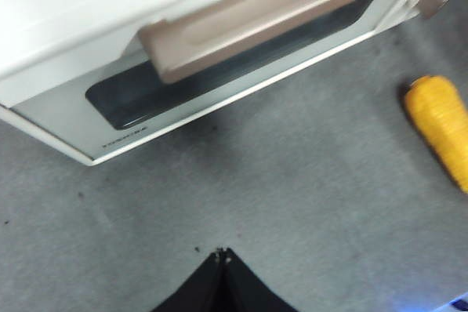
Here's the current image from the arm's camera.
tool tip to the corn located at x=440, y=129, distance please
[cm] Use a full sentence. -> The distance from the fingertips to the corn located at x=440, y=129 is 31.5 centimeters.
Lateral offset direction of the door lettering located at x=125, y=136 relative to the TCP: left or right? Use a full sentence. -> To grasp the door lettering located at x=125, y=136, the jaws have to slide left.
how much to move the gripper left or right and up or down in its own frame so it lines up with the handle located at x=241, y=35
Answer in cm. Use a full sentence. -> In the tool frame, pointing the fingers straight at the handle located at x=241, y=35 calls for a shift of 0.8 centimeters right and 8.0 centimeters up.
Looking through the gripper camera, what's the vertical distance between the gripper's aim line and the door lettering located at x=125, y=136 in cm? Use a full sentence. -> In the gripper frame, the door lettering located at x=125, y=136's up/down displacement from the approach line is 0.8 centimeters up.
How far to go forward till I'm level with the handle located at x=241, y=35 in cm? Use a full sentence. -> Depth-wise, along the approach, the handle located at x=241, y=35 lies in front of the fingers by 7.9 centimeters.
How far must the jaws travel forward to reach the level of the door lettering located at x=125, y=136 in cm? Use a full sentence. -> Projected onto the approach axis, the distance from the fingertips to the door lettering located at x=125, y=136 comes to 18.4 centimeters.
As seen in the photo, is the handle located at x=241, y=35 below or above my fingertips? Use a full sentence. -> The handle located at x=241, y=35 appears above the fingertips in the photo.
